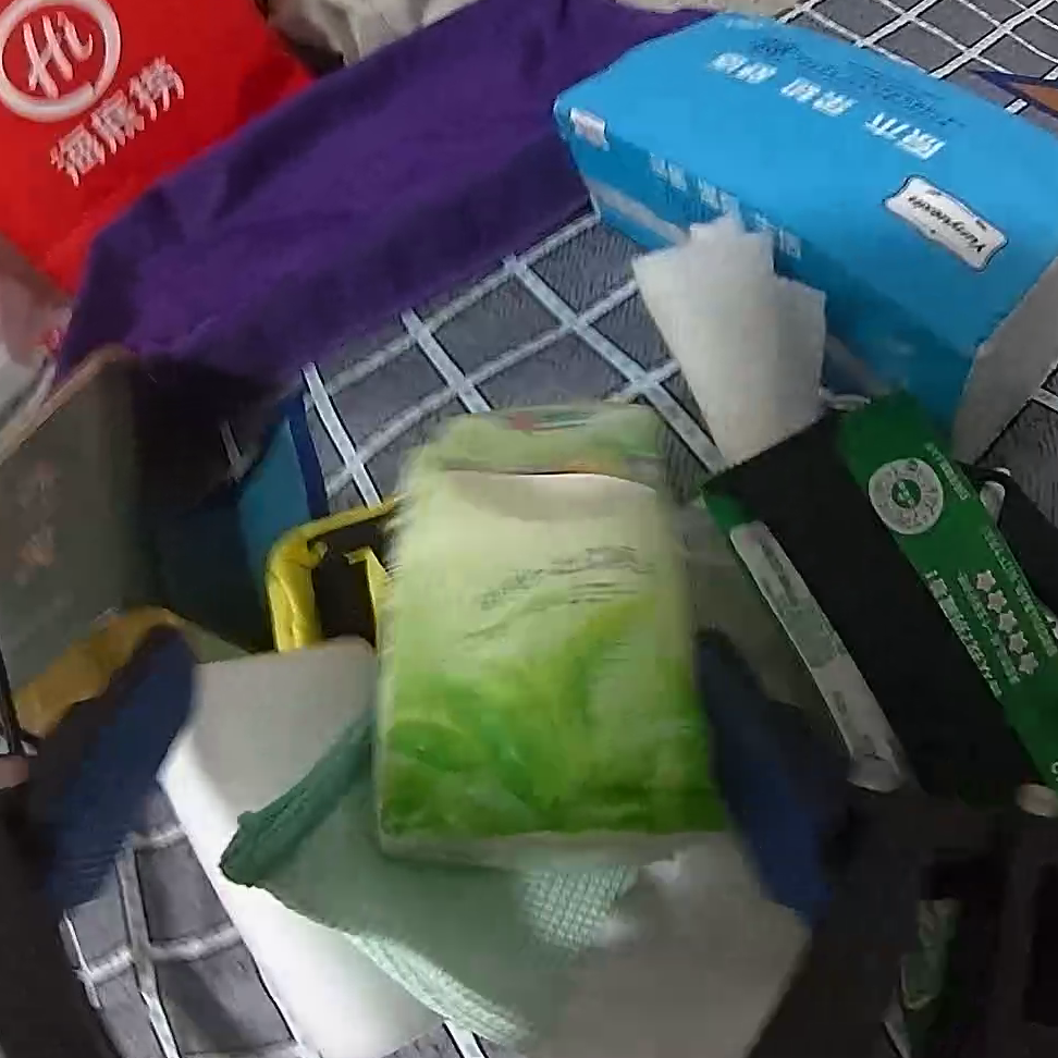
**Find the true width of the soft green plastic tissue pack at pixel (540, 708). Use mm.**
48 mm

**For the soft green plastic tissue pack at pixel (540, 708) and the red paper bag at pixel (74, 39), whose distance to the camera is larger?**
The red paper bag

